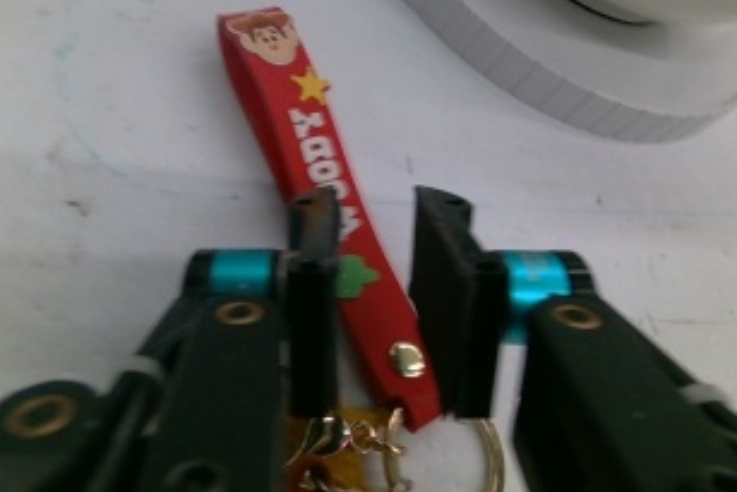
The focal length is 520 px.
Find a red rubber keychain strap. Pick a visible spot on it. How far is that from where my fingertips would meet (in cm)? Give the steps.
Where the fingertips would meet: pixel (368, 243), depth: about 11.4 cm
Red rubber keychain strap: pixel (279, 85), depth: about 10.8 cm
Forward = object depth - fingertip depth = 10.8 - 11.4 = -0.6 cm
Right of the fingertips: about -1.9 cm
Down from the fingertips: about -3.3 cm
Distance = sqrt(forward^2 + right^2 + down^2) = sqrt((-0.6)^2 + (-1.9)^2 + (-3.3)^2) = 3.9 cm
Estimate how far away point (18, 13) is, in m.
0.132
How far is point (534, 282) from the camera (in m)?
0.076
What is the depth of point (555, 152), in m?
0.167
